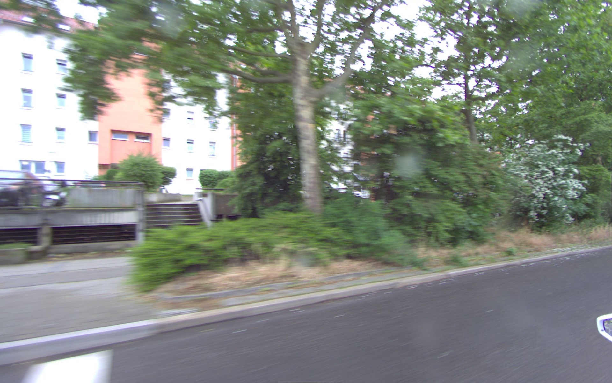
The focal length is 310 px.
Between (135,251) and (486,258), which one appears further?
(135,251)

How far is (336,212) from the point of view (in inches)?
267

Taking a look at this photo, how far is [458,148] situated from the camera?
772cm

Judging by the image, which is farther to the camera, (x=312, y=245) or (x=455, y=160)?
(x=455, y=160)

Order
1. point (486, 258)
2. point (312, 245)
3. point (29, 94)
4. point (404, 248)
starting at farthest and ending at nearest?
point (29, 94) > point (486, 258) > point (404, 248) > point (312, 245)

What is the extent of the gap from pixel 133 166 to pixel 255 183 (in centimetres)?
868

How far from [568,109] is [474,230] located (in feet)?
29.1

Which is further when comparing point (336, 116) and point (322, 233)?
point (336, 116)

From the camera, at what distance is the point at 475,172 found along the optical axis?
26.1 feet

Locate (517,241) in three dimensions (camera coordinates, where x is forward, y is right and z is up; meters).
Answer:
(8.70, 5.78, -1.26)

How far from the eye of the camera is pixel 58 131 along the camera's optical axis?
2559cm

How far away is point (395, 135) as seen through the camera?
6680 millimetres

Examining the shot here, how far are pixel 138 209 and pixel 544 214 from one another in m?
13.6

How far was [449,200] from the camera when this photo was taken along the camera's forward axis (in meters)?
7.75

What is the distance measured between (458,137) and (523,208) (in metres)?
5.27

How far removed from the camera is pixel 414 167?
699 centimetres

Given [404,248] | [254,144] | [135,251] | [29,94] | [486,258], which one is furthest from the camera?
[29,94]

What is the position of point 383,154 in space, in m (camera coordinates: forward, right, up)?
(6.87, 1.64, 0.82)

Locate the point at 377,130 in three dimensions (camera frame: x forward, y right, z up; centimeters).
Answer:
(643, 142, 125)

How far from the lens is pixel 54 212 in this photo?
9739mm

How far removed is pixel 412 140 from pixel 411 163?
0.51 meters

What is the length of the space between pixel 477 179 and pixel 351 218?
3.27m

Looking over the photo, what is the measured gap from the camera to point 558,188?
33.7 ft
